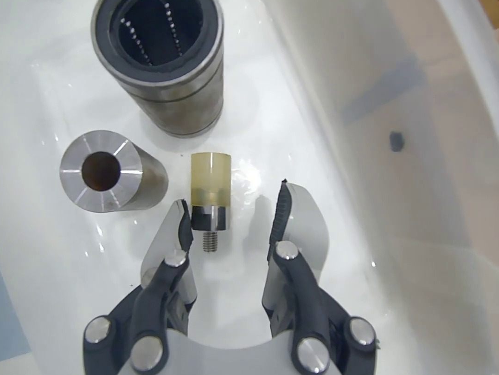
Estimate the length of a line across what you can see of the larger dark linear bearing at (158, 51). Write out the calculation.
True size ≈ 4.7 cm
Edges: (95, 51), (222, 52)
Size in pixels = √((222 - 95)² + (52 - 51)²) = 127 px
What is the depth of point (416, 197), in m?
0.11
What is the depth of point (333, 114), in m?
0.14
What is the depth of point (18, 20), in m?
0.14
